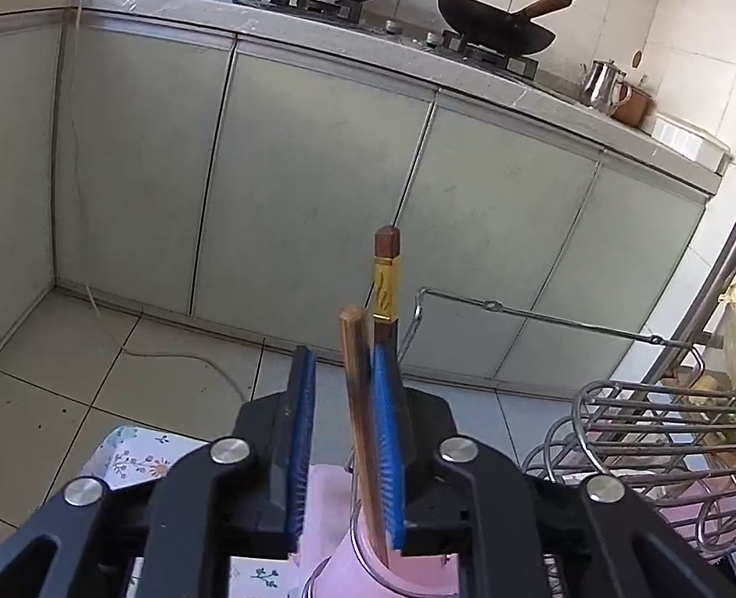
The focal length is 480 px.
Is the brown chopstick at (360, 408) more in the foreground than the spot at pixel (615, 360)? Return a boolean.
True

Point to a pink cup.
(368, 583)

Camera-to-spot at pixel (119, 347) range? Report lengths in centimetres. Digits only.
103.2

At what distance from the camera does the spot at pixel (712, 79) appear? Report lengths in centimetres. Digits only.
97.4

